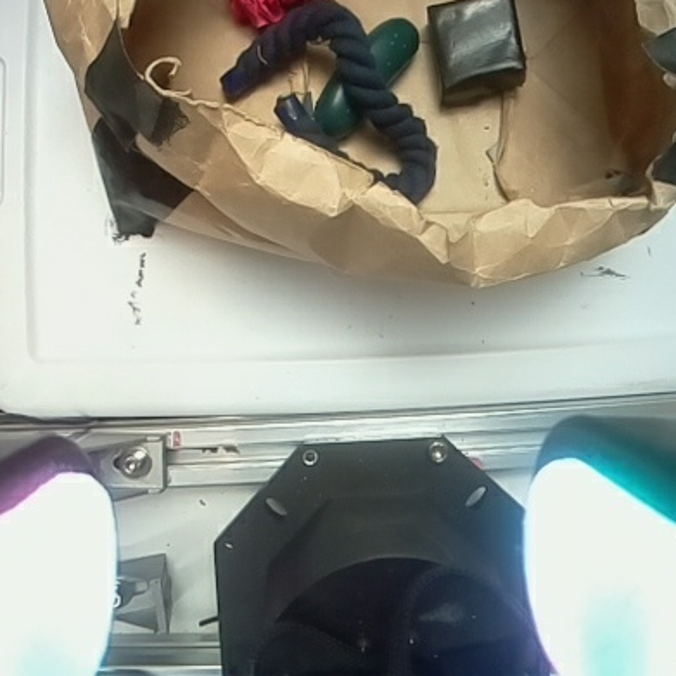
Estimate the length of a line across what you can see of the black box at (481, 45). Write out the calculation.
Physical span ≈ 4.2 cm
Edge pixels: (435, 53), (522, 38)
Span in the image = √((522 − 435)² + (53 − 38)²) = 88 px
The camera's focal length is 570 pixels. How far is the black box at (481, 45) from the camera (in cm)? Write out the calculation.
Depth = focal length × physical span / span in the image = 570 × 4.2 / 88 = 27.2 cm
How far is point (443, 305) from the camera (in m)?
0.285
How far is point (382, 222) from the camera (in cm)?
17.5
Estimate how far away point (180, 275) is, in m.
0.291
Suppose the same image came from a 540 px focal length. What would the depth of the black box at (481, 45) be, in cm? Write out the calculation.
Depth = focal length × physical span / span in the image = 540 × 4.2 / 88 = 25.8 cm
